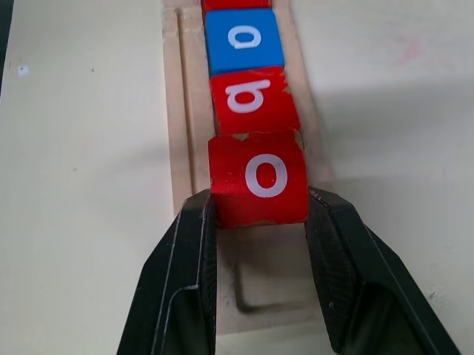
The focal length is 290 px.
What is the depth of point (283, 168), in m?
0.092
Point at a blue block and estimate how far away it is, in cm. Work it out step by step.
Location: (242, 37)
Opposite edges: (208, 44), (279, 34)
Apparent size = √((279 - 208)² + (44 - 34)²) = 72 px
Physical size ≈ 3.3 cm
Distance from the camera = focal length × physical size / apparent size = 290 × 3.3 / 72 = 13.3 cm
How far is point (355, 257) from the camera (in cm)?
6.3
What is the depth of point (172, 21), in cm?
14.2
